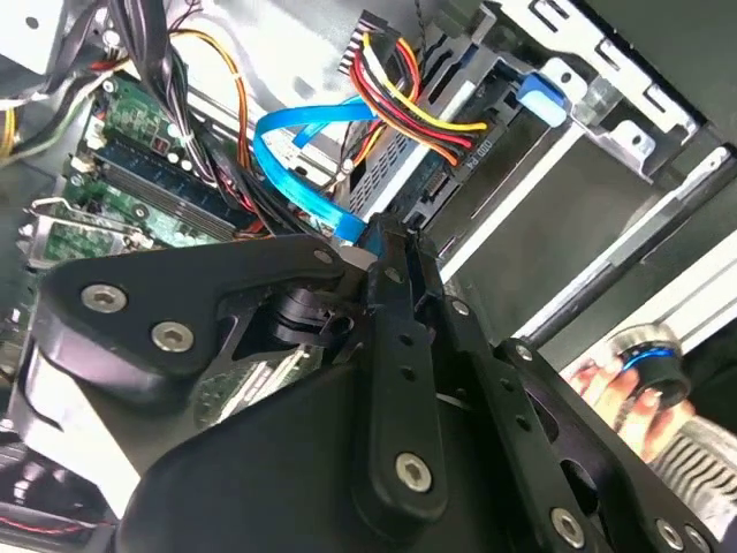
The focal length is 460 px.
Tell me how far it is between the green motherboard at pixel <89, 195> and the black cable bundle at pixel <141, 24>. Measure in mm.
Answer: 187 mm.
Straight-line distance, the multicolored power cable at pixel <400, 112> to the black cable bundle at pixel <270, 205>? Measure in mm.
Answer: 119 mm.
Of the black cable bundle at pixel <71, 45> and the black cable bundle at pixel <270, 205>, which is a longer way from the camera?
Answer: The black cable bundle at pixel <270, 205>.
